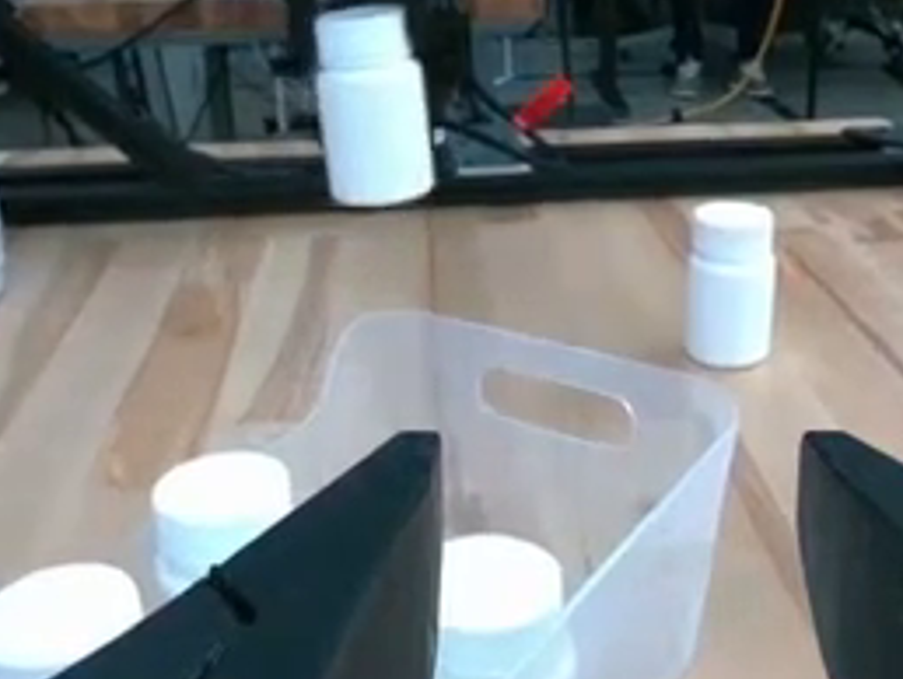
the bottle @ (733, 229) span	3 inches
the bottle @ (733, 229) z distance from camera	20 inches
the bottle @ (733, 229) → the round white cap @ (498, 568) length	11 inches
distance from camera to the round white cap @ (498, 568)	11 inches
